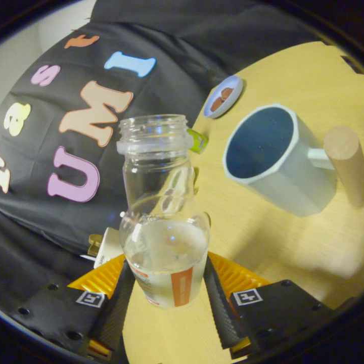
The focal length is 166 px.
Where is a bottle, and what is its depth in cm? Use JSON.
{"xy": [163, 212], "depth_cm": 9.1}
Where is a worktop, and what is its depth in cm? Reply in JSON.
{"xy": [289, 238], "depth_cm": 15.6}
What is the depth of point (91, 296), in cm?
6.5
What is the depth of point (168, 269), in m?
0.092
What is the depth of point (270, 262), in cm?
16.1
